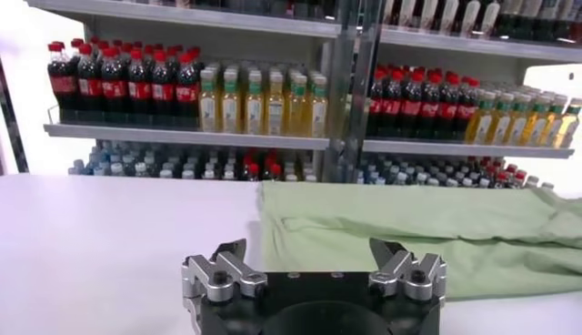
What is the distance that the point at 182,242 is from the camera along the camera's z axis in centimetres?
33.3

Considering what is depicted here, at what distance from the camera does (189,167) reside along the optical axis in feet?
3.56

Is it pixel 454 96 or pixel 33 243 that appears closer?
pixel 33 243

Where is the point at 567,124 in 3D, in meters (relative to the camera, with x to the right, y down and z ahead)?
(1.054, -0.182, 1.132)

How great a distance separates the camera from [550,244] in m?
0.40

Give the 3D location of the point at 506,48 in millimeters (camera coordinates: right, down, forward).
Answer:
(729, -415, 1003)

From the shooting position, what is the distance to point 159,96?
930 mm

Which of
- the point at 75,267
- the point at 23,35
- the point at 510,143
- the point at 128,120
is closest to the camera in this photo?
the point at 75,267

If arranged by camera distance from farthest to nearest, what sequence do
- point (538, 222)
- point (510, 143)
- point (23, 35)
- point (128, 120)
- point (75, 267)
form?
point (23, 35) > point (510, 143) > point (128, 120) > point (538, 222) > point (75, 267)

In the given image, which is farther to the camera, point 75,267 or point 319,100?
point 319,100

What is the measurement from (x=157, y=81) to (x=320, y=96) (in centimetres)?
51.4

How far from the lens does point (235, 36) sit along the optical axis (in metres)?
1.19

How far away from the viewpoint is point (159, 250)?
317mm

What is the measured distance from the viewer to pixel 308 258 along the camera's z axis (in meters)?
0.33

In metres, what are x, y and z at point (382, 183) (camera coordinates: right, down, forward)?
(0.340, 0.042, 1.117)

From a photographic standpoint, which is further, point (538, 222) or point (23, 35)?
point (23, 35)

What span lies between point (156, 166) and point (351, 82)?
0.73 meters

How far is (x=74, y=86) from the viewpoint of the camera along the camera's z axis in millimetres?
898

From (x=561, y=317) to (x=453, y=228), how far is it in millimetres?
146

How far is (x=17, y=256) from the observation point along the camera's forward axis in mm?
292

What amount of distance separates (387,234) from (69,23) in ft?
5.42

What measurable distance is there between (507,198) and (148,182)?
59.9cm

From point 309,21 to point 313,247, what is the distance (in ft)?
2.57
